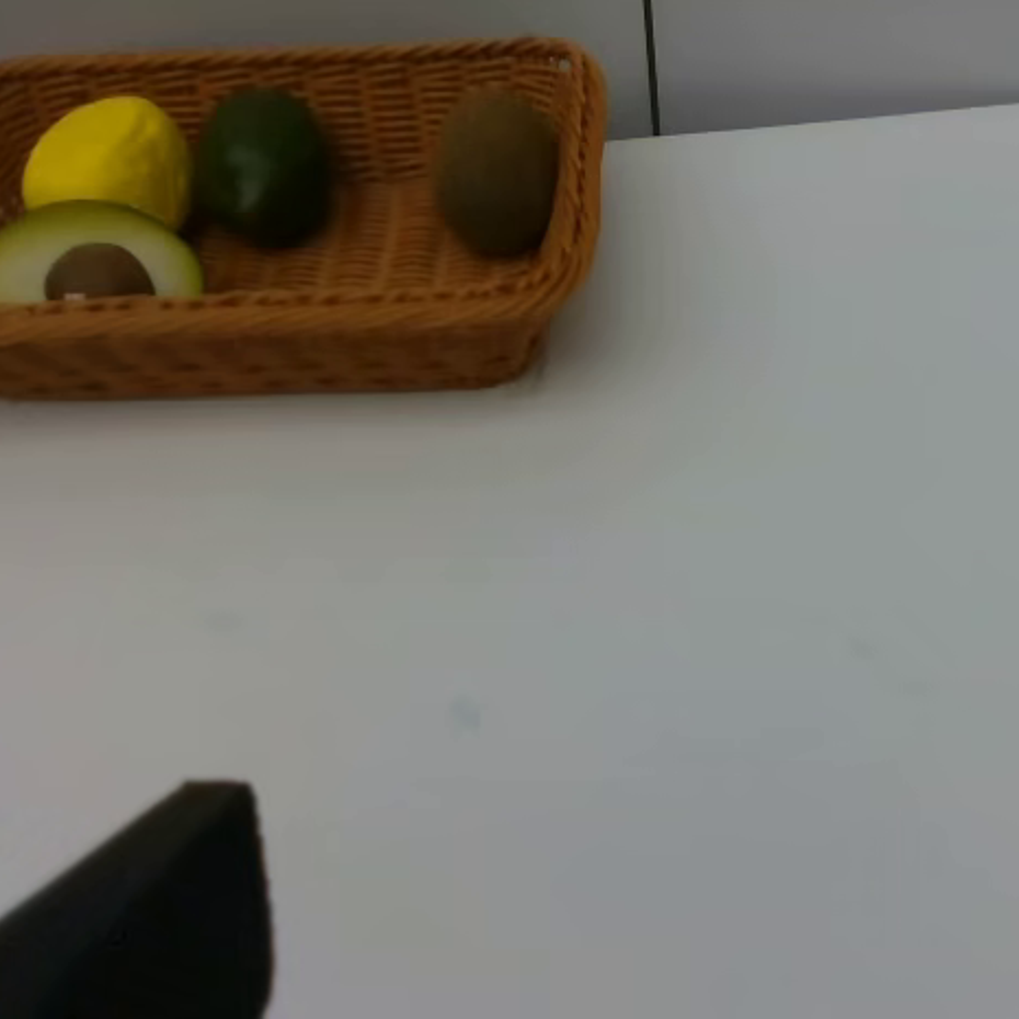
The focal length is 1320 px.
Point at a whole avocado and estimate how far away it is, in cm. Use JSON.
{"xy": [264, 163], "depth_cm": 57.8}
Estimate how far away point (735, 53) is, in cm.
65.7
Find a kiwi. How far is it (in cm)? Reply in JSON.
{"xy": [498, 169], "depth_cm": 55.9}
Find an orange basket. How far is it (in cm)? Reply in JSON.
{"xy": [321, 329], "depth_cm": 48.4}
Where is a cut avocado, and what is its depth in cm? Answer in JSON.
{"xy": [90, 259], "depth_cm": 52.1}
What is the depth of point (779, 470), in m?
0.51
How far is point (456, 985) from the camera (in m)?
0.38
